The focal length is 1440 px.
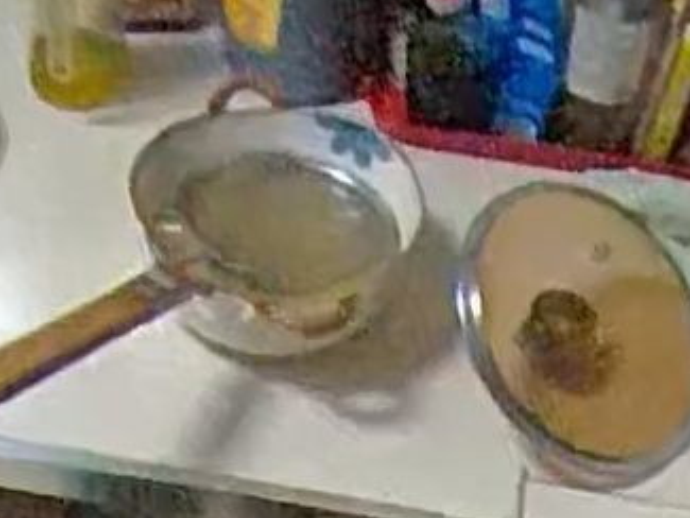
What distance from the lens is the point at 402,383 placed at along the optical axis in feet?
2.936

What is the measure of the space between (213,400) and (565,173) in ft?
1.002

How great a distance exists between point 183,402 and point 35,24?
0.399 m

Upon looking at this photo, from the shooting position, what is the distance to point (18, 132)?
105.4 cm

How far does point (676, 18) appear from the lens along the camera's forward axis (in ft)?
3.271

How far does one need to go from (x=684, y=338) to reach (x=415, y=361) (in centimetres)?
18.0

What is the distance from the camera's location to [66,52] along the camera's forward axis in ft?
3.675

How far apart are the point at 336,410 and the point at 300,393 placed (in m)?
0.028

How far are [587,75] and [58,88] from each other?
0.400 metres

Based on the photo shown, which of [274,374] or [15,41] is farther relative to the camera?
[15,41]

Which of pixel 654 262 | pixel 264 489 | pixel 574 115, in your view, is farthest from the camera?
pixel 574 115

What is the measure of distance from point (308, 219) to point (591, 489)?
0.263 meters

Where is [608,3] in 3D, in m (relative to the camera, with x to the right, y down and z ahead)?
(0.178, -0.173, 0.981)

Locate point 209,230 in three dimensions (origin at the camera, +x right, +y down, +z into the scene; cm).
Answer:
(-9.3, -2.0, 98.4)

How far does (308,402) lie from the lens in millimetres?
900

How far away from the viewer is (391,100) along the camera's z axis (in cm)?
112.9

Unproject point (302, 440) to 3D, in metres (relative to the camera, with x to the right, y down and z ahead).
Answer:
(-0.026, 0.111, 0.884)

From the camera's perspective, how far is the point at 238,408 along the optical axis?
2.971 feet

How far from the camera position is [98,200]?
3.392ft

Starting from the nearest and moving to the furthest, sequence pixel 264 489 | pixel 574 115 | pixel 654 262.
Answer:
pixel 264 489 → pixel 654 262 → pixel 574 115

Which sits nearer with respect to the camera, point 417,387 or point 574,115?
point 417,387

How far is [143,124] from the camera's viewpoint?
108.2cm

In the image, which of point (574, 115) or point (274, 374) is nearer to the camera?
point (274, 374)
